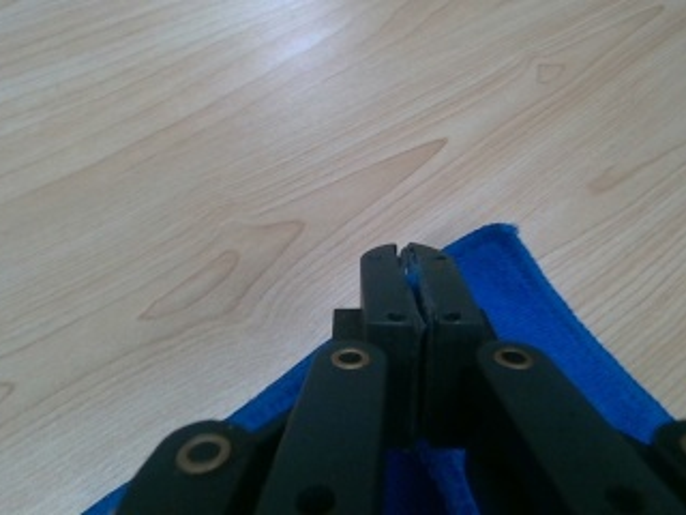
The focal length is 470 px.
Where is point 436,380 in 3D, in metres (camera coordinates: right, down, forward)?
(0.016, 0.021, 0.079)

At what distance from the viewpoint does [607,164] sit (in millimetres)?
195

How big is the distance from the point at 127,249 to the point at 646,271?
0.614 ft

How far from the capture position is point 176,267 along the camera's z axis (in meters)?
0.156

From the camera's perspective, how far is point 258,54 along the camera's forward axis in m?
0.206

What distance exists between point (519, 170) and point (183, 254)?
13.5 cm

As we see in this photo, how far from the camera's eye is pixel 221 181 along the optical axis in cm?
17.3

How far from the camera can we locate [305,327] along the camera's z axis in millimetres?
150

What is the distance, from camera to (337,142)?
187 millimetres

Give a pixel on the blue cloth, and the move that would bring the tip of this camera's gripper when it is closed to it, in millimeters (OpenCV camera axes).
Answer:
[554, 322], offset (56, 14, 35)

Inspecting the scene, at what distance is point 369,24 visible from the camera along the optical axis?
223 millimetres

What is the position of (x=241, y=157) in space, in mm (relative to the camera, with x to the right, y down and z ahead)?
(-39, -38, 179)

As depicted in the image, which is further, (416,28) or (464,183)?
(416,28)

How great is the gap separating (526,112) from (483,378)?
0.171 m

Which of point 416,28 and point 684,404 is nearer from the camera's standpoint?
point 684,404

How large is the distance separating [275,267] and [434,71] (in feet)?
0.398

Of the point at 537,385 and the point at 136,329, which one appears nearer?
the point at 537,385

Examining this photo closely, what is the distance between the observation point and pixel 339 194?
0.175 m
